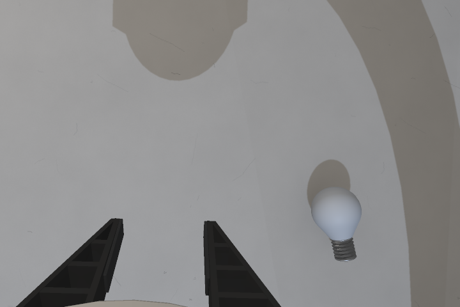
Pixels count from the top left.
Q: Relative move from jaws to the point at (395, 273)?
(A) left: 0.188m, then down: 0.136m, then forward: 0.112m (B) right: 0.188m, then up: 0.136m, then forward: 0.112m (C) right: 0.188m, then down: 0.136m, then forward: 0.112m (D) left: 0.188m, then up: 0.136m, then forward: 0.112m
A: (C) right: 0.188m, then down: 0.136m, then forward: 0.112m
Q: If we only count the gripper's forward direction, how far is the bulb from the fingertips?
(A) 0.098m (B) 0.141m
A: (A) 0.098m
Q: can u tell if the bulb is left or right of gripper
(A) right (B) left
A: (A) right
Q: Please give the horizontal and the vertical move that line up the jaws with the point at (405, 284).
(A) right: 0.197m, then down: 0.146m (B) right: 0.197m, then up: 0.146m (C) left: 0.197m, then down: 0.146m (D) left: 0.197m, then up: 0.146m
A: (A) right: 0.197m, then down: 0.146m
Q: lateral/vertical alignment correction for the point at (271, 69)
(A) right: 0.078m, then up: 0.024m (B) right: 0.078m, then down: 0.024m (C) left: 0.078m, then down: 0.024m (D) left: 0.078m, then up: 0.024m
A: (A) right: 0.078m, then up: 0.024m
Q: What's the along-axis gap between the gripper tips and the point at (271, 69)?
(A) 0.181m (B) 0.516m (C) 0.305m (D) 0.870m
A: (A) 0.181m
